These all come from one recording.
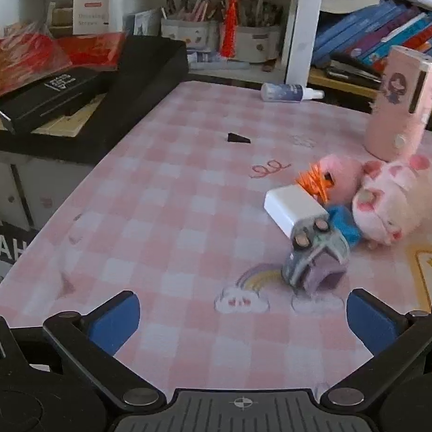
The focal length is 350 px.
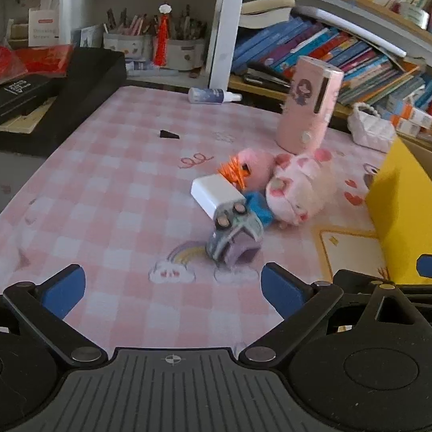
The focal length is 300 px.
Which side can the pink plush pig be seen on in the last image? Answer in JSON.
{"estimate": "right"}
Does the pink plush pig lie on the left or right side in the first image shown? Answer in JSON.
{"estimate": "right"}
